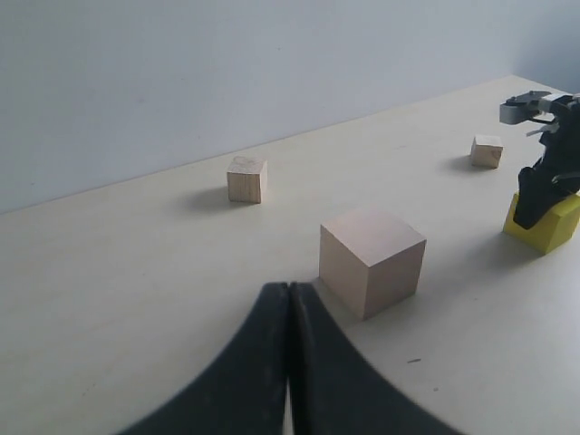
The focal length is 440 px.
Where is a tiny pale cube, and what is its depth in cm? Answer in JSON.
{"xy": [487, 150], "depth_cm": 72.4}
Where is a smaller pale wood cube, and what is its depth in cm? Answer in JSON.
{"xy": [246, 179], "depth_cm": 63.8}
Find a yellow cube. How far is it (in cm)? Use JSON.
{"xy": [548, 224], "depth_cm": 53.7}
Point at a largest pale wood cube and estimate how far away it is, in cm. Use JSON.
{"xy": [372, 261], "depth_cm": 43.4}
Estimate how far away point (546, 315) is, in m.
0.476
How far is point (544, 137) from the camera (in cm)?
48.8
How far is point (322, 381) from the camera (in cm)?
7.3
